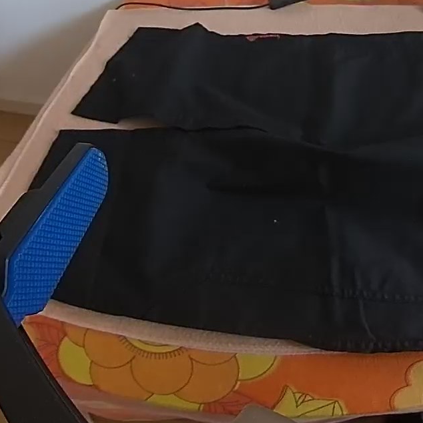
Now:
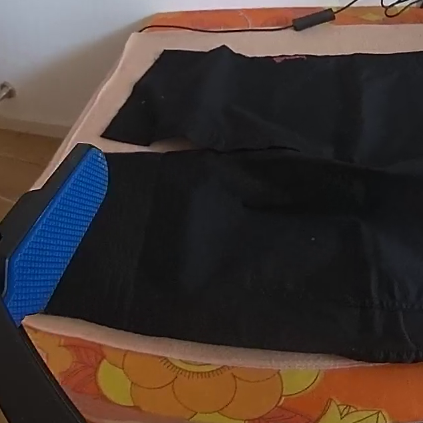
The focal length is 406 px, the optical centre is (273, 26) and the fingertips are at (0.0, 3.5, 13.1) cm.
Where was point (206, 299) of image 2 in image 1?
[167, 280]
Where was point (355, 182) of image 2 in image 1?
[321, 165]
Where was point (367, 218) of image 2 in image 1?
[333, 203]
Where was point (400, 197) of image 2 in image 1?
[366, 183]
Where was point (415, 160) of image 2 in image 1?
[383, 144]
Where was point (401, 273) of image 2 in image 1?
[364, 261]
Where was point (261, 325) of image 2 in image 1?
[220, 308]
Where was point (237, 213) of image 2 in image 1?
[201, 194]
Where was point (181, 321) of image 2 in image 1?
[141, 301]
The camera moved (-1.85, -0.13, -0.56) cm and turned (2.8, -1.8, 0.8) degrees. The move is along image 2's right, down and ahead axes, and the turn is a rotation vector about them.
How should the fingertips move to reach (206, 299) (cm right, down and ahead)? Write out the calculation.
Same point in image 1: (167, 280)
Lens distortion: too large to triangulate
Depth ≈ 24.4 cm
Right of the camera ≈ -4.8 cm
Down from the camera ≈ 19.9 cm
Offset = (right, down, depth) − fingertips = (-4.8, 19.9, 24.4) − (0.0, 3.5, 13.1) = (-4.8, 16.4, 11.3) cm
Between the fingers? no
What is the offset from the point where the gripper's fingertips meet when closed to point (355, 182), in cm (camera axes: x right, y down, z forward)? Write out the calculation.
Same point in image 1: (321, 165)
Lens distortion: too large to triangulate
Depth ≈ 31.1 cm
Right of the camera ≈ 6.7 cm
Down from the camera ≈ 12.8 cm
Offset = (right, down, depth) − fingertips = (6.7, 12.8, 31.1) − (0.0, 3.5, 13.1) = (6.7, 9.3, 18.0) cm
Between the fingers? no
